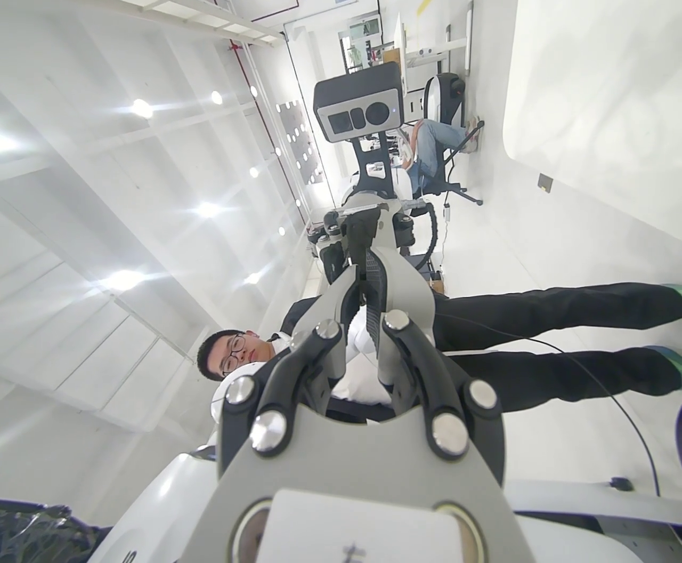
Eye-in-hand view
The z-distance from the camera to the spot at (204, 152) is 4.39 meters.
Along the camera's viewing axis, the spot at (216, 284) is 4.28 meters out.
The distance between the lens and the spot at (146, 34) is 3.81 meters.
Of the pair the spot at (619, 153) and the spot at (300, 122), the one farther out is the spot at (300, 122).
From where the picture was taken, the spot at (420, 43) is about 3.56 meters away.
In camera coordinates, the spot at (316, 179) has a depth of 6.77 meters.
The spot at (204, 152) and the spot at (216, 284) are 2.45 meters apart.
